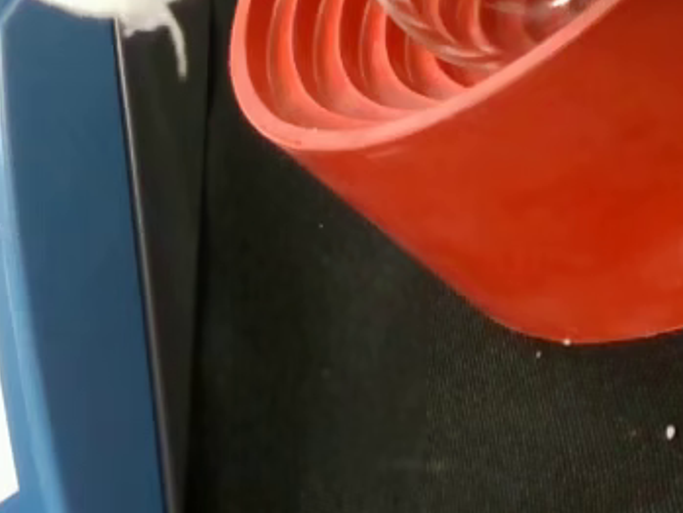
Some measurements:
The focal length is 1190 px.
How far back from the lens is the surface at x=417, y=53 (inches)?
The surface at x=417, y=53 sits about 6.9 inches away.
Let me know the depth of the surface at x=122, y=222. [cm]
20.8 centimetres or so.
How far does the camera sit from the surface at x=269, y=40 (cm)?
The camera is 18.0 centimetres from the surface at x=269, y=40.
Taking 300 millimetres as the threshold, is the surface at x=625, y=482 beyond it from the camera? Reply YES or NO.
NO
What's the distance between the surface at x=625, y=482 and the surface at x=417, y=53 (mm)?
Roughly 68 millimetres.
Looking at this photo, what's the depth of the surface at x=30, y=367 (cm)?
Its depth is about 17.7 centimetres.
